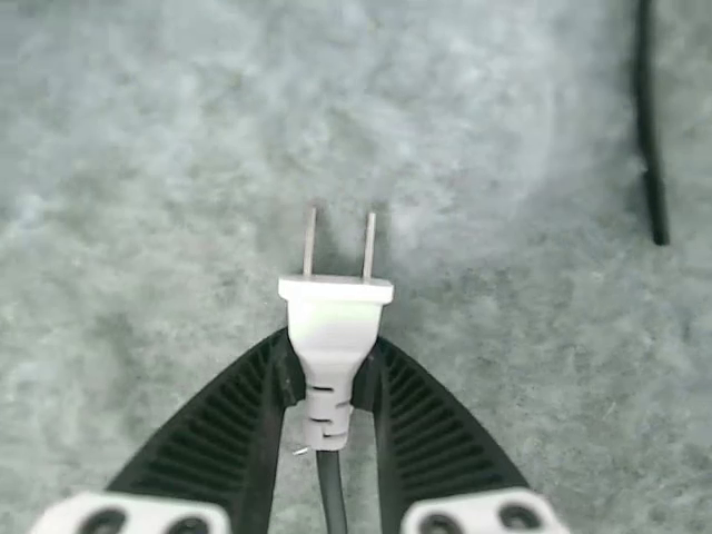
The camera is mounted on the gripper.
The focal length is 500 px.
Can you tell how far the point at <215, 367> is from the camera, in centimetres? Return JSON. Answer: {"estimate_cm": 12.0}
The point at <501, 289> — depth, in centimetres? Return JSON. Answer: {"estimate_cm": 11.9}
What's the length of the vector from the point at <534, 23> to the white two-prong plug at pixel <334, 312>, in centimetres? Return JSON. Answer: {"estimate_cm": 7.2}
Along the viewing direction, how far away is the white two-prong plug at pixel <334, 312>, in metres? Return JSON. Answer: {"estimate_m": 0.107}
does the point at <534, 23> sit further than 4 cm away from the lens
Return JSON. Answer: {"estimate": true}
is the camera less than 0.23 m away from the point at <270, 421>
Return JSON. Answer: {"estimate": true}
